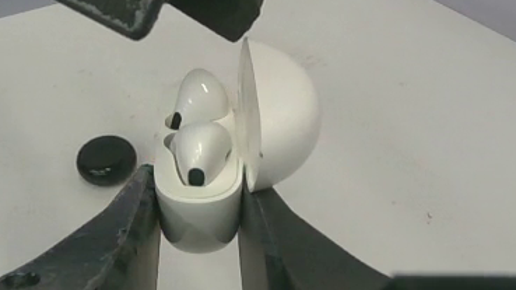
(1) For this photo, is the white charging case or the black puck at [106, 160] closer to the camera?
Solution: Of the white charging case and the black puck at [106, 160], the shallower in depth is the white charging case.
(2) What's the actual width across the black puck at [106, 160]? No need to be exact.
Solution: The black puck at [106, 160] is approximately 47 mm in width.
